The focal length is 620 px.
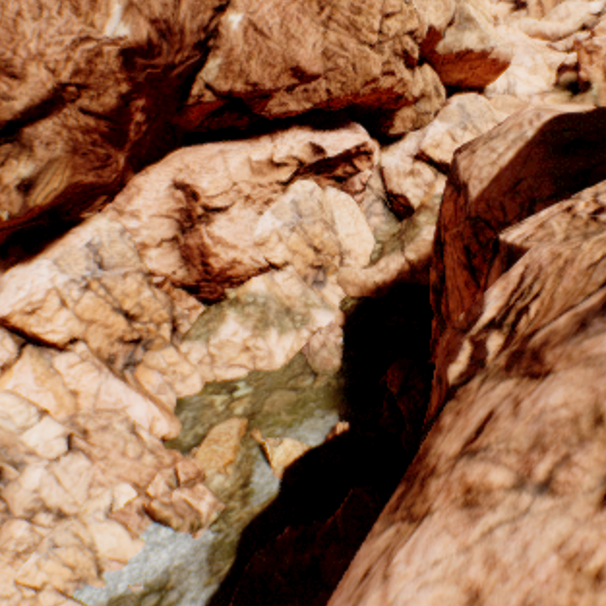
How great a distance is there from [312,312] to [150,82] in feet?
51.4

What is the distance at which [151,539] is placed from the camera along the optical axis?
1109 inches

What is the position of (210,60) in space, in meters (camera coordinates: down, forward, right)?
(-13.78, 34.54, -5.18)

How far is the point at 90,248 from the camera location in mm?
33425

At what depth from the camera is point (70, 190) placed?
31513 mm

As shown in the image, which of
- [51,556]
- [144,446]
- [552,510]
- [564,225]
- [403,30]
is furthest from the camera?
[403,30]

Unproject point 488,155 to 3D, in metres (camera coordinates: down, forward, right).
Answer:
(-5.25, 20.87, 6.64)

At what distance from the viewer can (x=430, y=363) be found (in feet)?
90.2

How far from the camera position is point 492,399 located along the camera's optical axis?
23.2 feet

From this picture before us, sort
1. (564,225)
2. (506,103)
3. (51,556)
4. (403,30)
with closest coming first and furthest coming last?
(564,225), (51,556), (403,30), (506,103)

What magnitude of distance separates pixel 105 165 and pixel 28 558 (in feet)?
55.9

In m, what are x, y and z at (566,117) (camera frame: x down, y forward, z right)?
(-6.35, 19.43, 9.03)

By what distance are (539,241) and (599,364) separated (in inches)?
168

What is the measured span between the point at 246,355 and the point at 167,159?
40.9 feet

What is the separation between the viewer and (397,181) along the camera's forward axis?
138ft

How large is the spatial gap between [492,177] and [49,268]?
22.7 meters

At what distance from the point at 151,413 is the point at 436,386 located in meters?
25.8

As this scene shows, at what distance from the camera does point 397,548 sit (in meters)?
6.28

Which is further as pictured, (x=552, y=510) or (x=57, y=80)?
(x=57, y=80)

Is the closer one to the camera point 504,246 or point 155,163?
point 504,246

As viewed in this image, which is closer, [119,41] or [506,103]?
[119,41]

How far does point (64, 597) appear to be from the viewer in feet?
84.9

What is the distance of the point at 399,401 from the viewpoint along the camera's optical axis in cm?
2725
